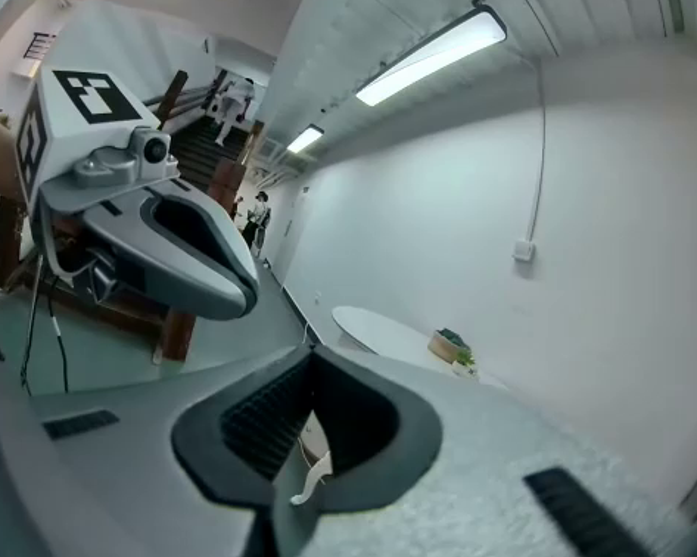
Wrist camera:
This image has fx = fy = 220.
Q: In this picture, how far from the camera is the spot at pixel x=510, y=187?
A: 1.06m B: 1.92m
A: A
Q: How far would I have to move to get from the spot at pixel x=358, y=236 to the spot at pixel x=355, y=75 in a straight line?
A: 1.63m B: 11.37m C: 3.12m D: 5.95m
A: A
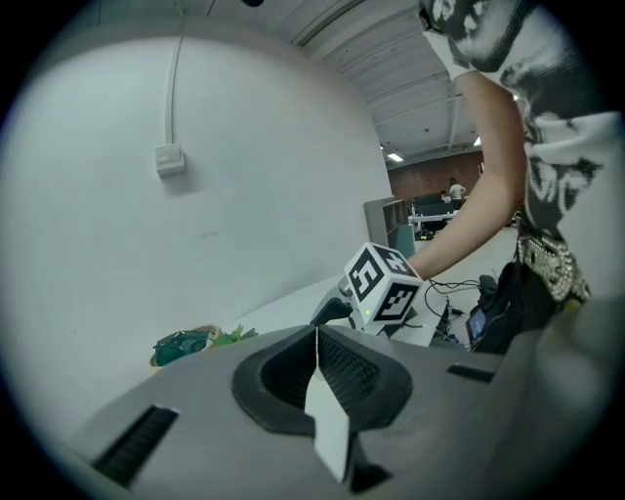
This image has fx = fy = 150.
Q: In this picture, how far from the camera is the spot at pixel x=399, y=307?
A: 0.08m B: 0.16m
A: B
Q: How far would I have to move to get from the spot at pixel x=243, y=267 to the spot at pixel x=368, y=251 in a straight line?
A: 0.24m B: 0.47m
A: B
